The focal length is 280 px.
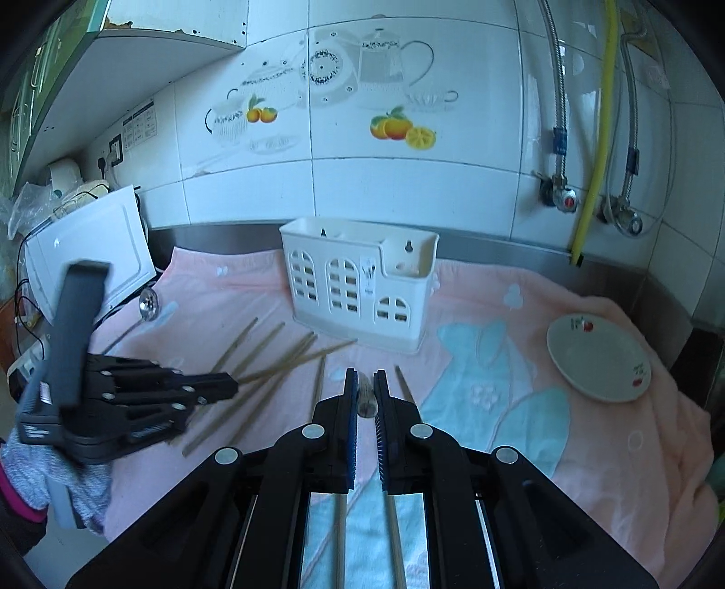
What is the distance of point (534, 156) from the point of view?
31.4 centimetres

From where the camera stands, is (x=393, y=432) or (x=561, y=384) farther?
(x=561, y=384)

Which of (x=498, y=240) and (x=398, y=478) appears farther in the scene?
(x=498, y=240)

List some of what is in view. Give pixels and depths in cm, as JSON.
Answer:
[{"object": "small dish", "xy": [598, 358], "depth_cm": 29.5}]

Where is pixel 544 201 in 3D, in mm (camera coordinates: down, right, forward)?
(-165, 284, 342)

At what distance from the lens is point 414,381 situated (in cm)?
31.3

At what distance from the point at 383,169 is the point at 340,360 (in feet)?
0.958

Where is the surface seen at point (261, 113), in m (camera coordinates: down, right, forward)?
(-0.338, -0.175, 0.376)

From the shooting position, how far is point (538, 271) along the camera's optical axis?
0.381 metres

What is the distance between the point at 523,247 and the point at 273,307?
0.413m

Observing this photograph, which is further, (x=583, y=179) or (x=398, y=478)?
(x=583, y=179)

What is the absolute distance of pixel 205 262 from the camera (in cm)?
53.5

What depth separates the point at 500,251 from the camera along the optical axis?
38.8 cm

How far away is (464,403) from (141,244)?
0.714 metres

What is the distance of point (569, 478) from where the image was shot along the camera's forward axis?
179 mm

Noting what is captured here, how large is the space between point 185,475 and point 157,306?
34.4 centimetres

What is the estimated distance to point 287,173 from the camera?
432 mm

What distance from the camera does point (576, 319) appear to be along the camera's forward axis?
1.145ft
